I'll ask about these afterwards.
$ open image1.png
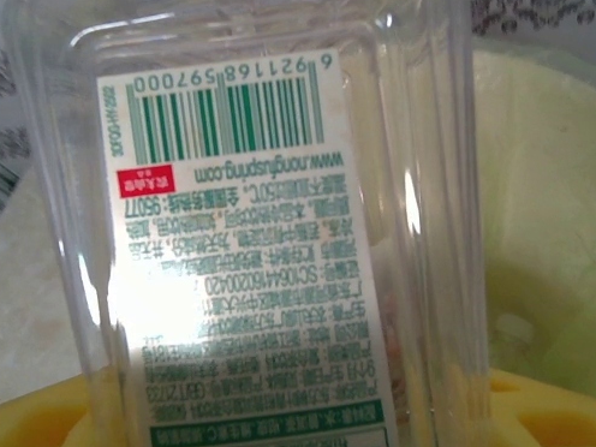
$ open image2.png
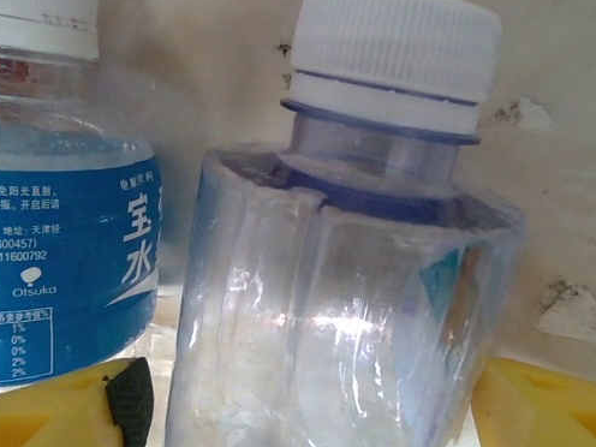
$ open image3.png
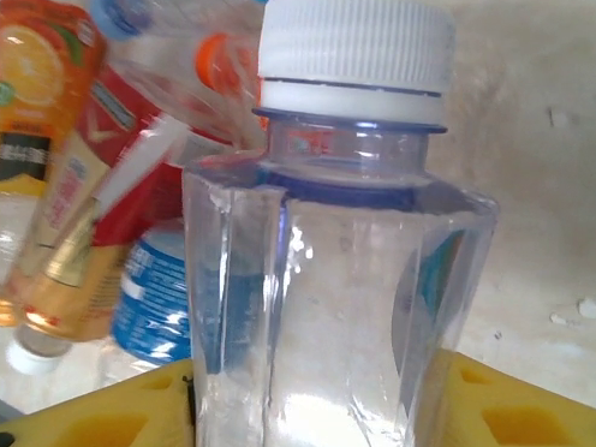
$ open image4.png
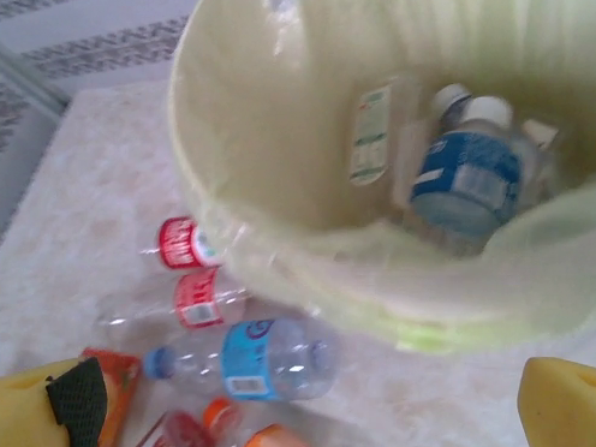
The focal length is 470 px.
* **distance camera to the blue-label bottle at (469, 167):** 28.0 centimeters
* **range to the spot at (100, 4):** 64.2 centimeters
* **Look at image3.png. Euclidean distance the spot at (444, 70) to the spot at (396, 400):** 4.9 centimeters
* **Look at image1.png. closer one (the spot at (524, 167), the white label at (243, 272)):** The white label at (243, 272)
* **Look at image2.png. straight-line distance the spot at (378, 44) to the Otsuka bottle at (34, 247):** 7.4 centimeters
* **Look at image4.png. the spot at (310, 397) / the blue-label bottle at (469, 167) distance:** 26.3 centimeters
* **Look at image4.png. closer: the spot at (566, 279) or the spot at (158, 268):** The spot at (566, 279)
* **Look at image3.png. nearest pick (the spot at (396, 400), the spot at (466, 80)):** The spot at (396, 400)
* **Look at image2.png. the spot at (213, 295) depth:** 7.5 centimeters
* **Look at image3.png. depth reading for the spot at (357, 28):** 6.6 centimeters
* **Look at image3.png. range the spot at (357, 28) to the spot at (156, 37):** 27.3 centimeters
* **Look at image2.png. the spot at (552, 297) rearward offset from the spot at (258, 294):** 3.0 centimeters
